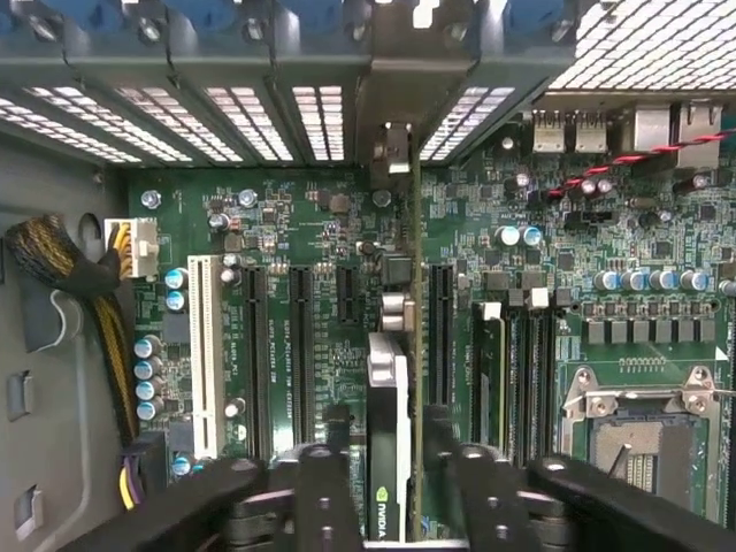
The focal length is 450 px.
Compared with the gpu located at x=389, y=391, is the CPU socket located at x=645, y=437 closer to the camera? (Y/N) -> N
Quick one: how much further out is the point at x=627, y=188 than the point at x=290, y=77? Tell me briefly. -> 10.5 centimetres behind.
What's the z-distance of the point at x=207, y=319 from the camera? Tell me briefly. -> Depth: 18.9 centimetres.
Say the depth of the green motherboard located at x=300, y=230. Tell me briefly. -> 20.0 centimetres from the camera.
Please report how much more distance separates the camera from the point at x=681, y=430 than from the point at x=123, y=161. Answer in a sentence. -> Depth difference is 3.0 centimetres.
How far is the CPU socket located at x=645, y=437 to the gpu located at x=389, y=391? Tell me briefly. -> Best guess: 15.0 centimetres.
How far apart are the green motherboard located at x=300, y=230 and the point at x=416, y=50 in real space, point to point? Answer in a sentence. -> It comes to 11.9 centimetres.
If you stretched a string from the point at x=290, y=77 straight to the point at x=681, y=430, how long would it be? Tell me briefly. -> Somewhere around 22.9 centimetres.
